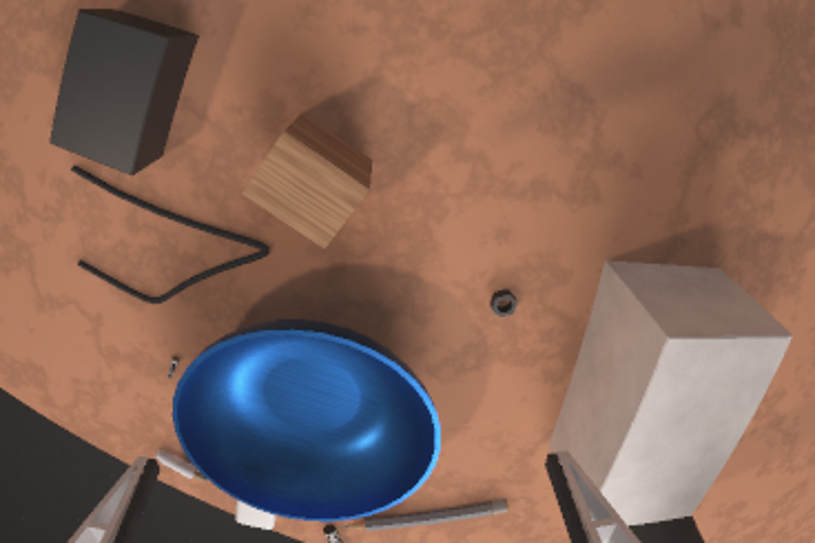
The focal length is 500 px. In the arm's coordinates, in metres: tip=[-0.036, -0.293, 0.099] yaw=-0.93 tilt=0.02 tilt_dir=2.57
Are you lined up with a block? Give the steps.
Block: at (311, 180)
Going straight down, the gripper lands at: (367, 230)
Gap right in the image ≈ -0.019 m
Gap up in the image ≈ 0.042 m
Image right, in the arm's axes = (cos(yaw), sin(yaw)) = (cos(-0.93), sin(-0.93)) = (0.598, -0.802)
Image up, in the arm's axes = (-sin(yaw), cos(yaw)) = (0.802, 0.598)
Move = gap right · image right + gap up · image up = -0.019 · (0.598, -0.802) + 0.042 · (0.802, 0.598) = (0.022, 0.040) m
Goal = tip + move = (-0.036, -0.293) + (0.022, 0.040) = (-0.014, -0.253) m
Length of the move = √(0.022² + 0.040²) = 0.046 m
Lined up (within 0.02 m)? 0.046 ≥ 0.02, so no
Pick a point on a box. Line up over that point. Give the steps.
Box: at (120, 87)
Going straight down, the gripper lands at: (367, 230)
Gap right in the image ≈ -0.102 m
Gap up in the image ≈ 0.085 m
Image right, in the arm's axes = (cos(yaw), sin(yaw)) = (cos(-0.93), sin(-0.93)) = (0.598, -0.802)
Image up, in the arm's axes = (-sin(yaw), cos(yaw)) = (0.802, 0.598)
Move = gap right · image right + gap up · image up = -0.102 · (0.598, -0.802) + 0.085 · (0.802, 0.598) = (0.007, 0.133) m
Goal = tip + move = (-0.036, -0.293) + (0.007, 0.133) = (-0.029, -0.160) m
Length of the move = √(0.007² + 0.133²) = 0.133 m
Lined up to begin with (within 0.02 m)? 0.133 ≥ 0.02, so no
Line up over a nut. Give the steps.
Nut: at (503, 309)
Going straight down, the gripper lands at: (367, 230)
Gap right in the image ≈ 0.073 m
Gap up in the image ≈ -0.047 m
Image right, in the arm's axes = (cos(yaw), sin(yaw)) = (cos(-0.93), sin(-0.93)) = (0.598, -0.802)
Image up, in the arm's axes = (-sin(yaw), cos(yaw)) = (0.802, 0.598)
Move = gap right · image right + gap up · image up = 0.073 · (0.598, -0.802) + (-0.047) · (0.802, 0.598) = (0.006, -0.087) m
Goal = tip + move = (-0.036, -0.293) + (0.006, -0.087) = (-0.030, -0.380) m
Length of the move = √(0.006² + (-0.087)²) = 0.087 m
Lined up to begin with (within 0.02 m)? 0.087 ≥ 0.02, so no
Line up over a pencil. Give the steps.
Pencil: at (430, 517)
Going straight down, the gripper lands at: (367, 230)
Gap right in the image ≈ 0.037 m
Gap up in the image ≈ -0.227 m
Image right, in the arm's axes = (cos(yaw), sin(yaw)) = (cos(-0.93), sin(-0.93)) = (0.598, -0.802)
Image up, in the arm's axes = (-sin(yaw), cos(yaw)) = (0.802, 0.598)
Move = gap right · image right + gap up · image up = 0.037 · (0.598, -0.802) + (-0.227) · (0.802, 0.598) = (-0.160, -0.165) m
Goal = tip + move = (-0.036, -0.293) + (-0.160, -0.165) = (-0.196, -0.458) m
Length of the move = √((-0.160)² + (-0.165)²) = 0.230 m
Lined up to begin with (within 0.02 m)? 0.230 ≥ 0.02, so no
